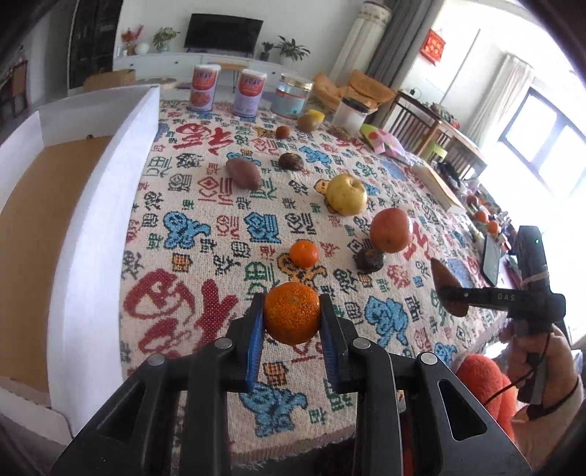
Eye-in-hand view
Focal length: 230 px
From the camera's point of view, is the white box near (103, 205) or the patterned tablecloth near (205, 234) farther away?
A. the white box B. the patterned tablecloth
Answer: B
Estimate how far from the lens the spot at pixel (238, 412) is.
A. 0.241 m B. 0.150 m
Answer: B
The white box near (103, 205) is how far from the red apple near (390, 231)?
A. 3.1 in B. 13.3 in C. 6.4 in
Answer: B
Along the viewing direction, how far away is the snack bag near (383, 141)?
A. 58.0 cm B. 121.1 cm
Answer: A
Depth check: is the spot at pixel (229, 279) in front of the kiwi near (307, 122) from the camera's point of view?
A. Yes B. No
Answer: A
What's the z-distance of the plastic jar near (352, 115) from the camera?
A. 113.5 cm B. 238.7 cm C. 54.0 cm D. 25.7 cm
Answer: C
